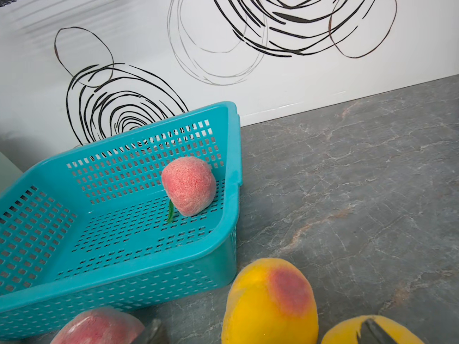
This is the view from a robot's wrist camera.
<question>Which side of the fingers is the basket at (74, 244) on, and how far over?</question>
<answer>30.3 cm left.</answer>
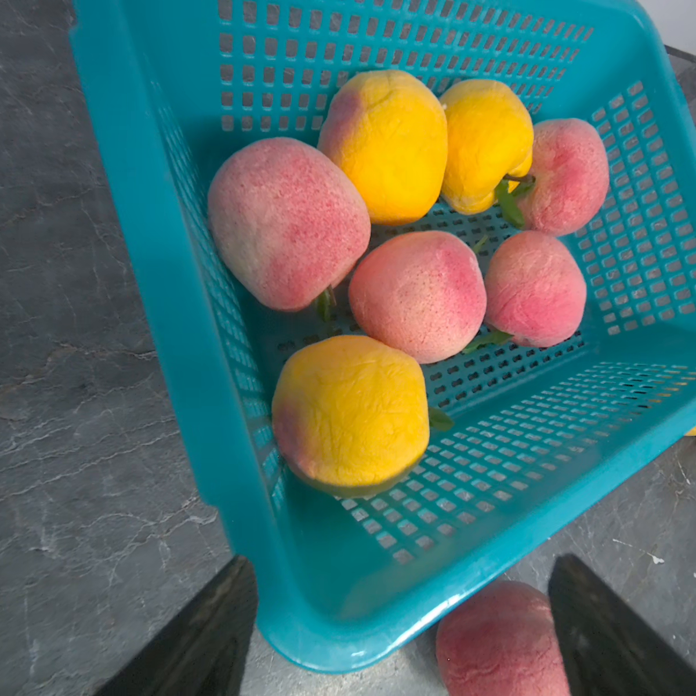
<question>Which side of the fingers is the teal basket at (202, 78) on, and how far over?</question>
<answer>9.6 cm left.</answer>
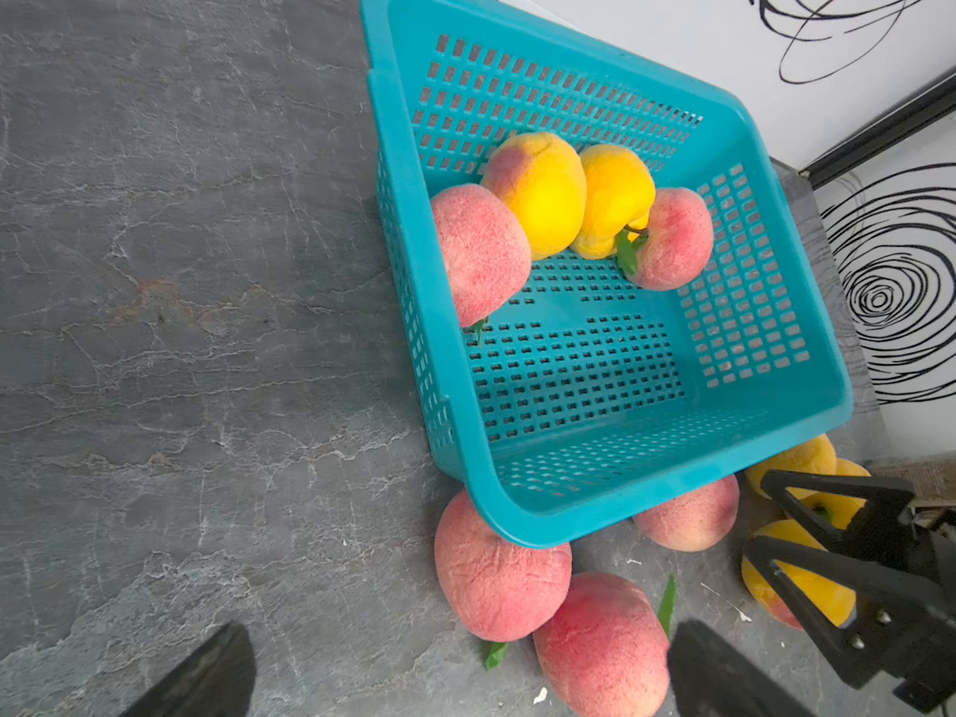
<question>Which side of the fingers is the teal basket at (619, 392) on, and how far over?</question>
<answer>13.3 cm right.</answer>
